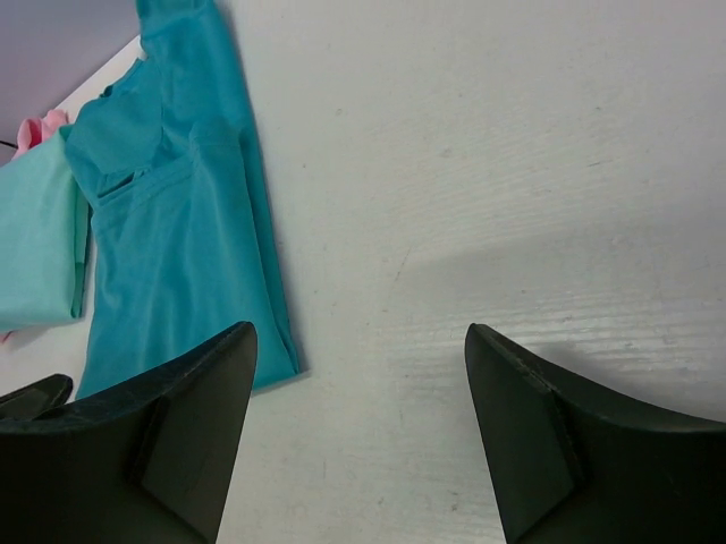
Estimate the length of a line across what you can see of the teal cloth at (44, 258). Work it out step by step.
Actual size ~ 19.3 cm
Edge pixels: (44, 142), (44, 324)
Size in the image = 324 - 142 = 182 px
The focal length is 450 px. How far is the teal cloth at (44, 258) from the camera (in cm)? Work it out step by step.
Depth = focal length * actual size / size in the image = 450 * 19.3 / 182 = 47.7 cm
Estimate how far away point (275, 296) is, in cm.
26.0
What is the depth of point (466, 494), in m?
0.179
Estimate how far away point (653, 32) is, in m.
0.171
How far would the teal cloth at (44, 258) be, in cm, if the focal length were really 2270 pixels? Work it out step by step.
Depth = focal length * actual size / size in the image = 2270 * 19.3 / 182 = 240.7 cm
